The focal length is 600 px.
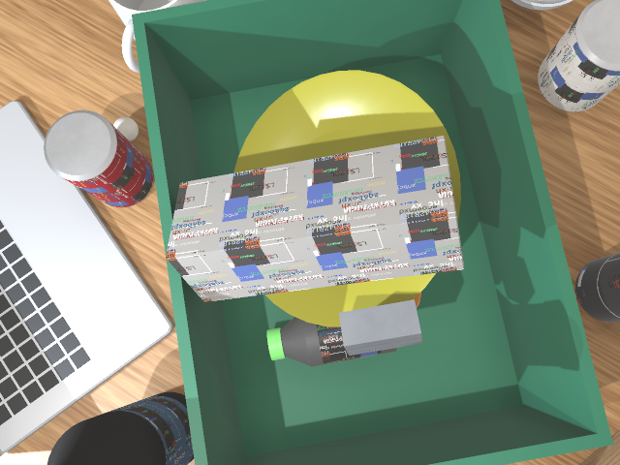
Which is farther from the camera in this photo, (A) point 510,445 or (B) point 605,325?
(B) point 605,325

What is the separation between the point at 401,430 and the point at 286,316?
160mm

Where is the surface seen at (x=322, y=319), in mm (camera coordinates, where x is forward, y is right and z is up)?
(527, 11, -76)

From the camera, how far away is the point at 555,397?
50.1cm

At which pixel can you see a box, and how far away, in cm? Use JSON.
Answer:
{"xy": [318, 223], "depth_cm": 41.0}

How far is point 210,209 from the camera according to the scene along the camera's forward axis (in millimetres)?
446

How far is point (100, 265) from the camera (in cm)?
62.3

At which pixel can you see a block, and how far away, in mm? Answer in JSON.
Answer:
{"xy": [381, 327], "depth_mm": 460}

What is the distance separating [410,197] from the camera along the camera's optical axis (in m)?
0.400

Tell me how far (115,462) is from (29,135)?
1.322ft

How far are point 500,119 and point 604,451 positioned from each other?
335 mm

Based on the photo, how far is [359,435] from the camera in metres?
0.595

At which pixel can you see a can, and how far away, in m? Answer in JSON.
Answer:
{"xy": [584, 59], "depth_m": 0.551}

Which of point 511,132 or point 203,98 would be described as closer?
point 511,132

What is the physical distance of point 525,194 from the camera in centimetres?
48.5

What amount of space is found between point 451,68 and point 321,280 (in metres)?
0.307

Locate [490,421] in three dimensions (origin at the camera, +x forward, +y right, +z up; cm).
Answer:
(54.5, 16.5, -17.3)

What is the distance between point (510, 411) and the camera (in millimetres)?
579

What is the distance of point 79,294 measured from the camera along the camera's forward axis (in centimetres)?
61.8

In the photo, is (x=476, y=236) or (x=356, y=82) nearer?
(x=356, y=82)
